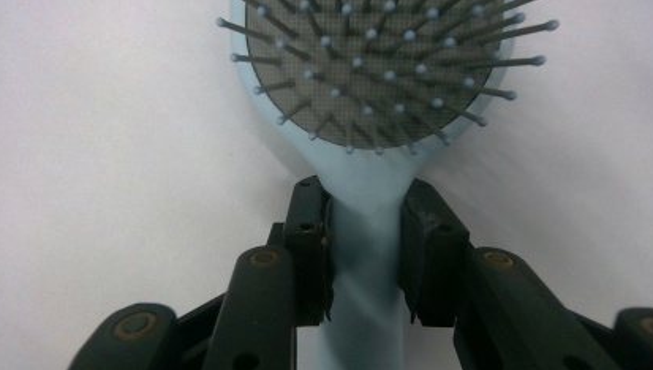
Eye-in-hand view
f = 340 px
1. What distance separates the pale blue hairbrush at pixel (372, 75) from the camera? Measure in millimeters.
It's roughly 73 millimeters from the lens.
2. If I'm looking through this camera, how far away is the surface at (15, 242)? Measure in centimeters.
Around 10.3 centimeters.
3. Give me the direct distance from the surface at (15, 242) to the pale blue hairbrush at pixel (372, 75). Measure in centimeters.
11.5 centimeters or so.
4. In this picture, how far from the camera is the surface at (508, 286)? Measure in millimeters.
The camera is 58 millimeters from the surface at (508, 286).
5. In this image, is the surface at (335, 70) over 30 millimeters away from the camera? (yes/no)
Yes.
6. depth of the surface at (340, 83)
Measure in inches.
Approximately 2.9 inches.
